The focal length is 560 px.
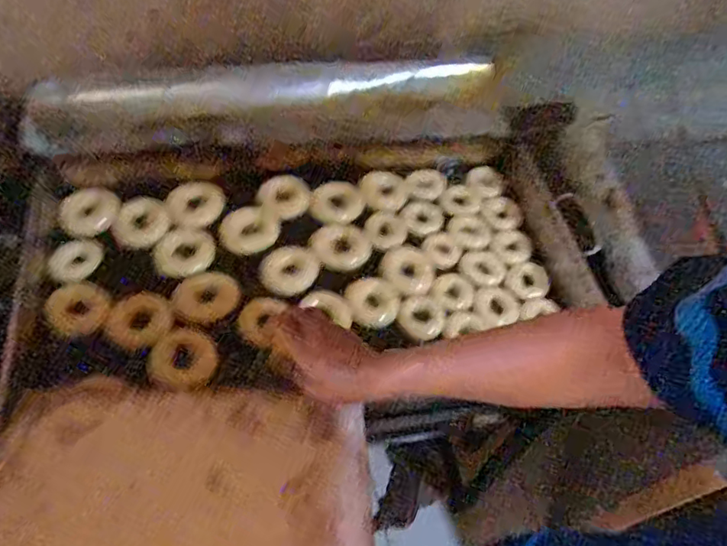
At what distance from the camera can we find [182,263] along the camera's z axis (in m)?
0.933

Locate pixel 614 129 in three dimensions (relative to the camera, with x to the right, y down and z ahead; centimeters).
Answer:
(48.0, -27.5, 111.4)

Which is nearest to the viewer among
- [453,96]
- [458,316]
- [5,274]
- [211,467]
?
[211,467]

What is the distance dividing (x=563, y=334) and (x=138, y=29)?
803 millimetres

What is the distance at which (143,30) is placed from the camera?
0.903 metres

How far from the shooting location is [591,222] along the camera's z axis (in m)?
0.987

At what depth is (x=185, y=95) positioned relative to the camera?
95.8 cm

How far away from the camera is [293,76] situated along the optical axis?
1.059m

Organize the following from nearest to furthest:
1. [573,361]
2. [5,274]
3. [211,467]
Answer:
[573,361]
[211,467]
[5,274]

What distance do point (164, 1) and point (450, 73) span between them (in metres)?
0.533

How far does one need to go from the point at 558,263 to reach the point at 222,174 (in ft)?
1.979

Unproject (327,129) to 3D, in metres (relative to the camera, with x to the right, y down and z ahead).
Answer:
(-0.071, -0.278, 1.092)

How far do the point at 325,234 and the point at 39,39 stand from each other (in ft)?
1.795

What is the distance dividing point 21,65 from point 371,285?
65.1cm

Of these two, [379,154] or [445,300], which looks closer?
[445,300]

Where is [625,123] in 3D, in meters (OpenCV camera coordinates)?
(0.494, -0.283, 1.100)

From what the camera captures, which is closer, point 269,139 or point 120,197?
point 120,197

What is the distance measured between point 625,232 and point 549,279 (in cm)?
14.3

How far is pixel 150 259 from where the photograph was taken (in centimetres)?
92.2

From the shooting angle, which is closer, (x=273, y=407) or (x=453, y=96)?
(x=273, y=407)

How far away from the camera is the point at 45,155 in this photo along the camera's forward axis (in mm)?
904

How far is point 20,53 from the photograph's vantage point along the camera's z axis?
847 mm

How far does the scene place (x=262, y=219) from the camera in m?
1.002
